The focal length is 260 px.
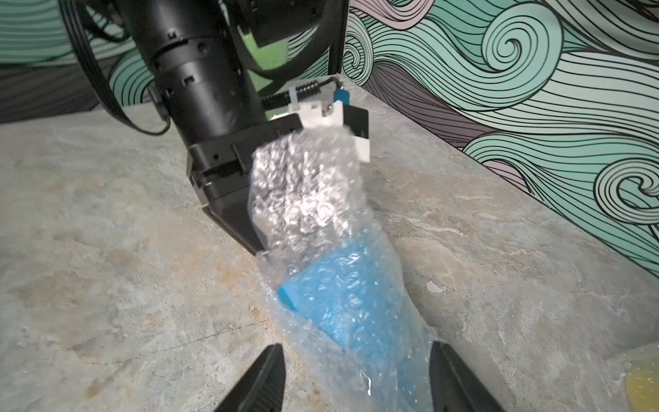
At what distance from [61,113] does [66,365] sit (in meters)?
0.47

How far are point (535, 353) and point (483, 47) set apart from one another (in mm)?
480

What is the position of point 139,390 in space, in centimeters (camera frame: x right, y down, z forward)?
(-15.1, 13.8, 22.2)

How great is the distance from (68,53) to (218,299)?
1.616 feet

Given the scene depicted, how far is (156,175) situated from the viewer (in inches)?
15.49

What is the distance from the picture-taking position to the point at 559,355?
0.895ft

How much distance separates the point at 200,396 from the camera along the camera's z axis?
0.729 ft

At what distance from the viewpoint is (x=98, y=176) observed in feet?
1.25

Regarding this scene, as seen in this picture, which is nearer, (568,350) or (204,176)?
(204,176)

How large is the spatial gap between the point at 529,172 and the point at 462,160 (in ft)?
0.41

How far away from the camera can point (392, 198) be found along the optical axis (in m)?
0.42

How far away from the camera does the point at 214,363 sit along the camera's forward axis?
239 millimetres

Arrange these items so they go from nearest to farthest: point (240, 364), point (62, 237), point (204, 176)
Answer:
point (204, 176) → point (240, 364) → point (62, 237)

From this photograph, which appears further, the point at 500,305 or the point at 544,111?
the point at 544,111

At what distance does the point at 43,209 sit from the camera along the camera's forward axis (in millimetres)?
335

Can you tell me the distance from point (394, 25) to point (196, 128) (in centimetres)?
59.5

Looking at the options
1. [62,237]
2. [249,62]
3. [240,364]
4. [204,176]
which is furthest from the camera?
[62,237]

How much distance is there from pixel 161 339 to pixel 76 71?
1.617ft

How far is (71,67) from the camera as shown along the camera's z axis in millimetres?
485

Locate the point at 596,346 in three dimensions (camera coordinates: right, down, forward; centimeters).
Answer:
(32.1, 15.8, 28.4)

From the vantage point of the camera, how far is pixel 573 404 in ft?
0.79

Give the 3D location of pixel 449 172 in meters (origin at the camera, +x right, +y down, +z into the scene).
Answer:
(0.235, -0.060, 0.491)

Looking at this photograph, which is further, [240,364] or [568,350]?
[568,350]
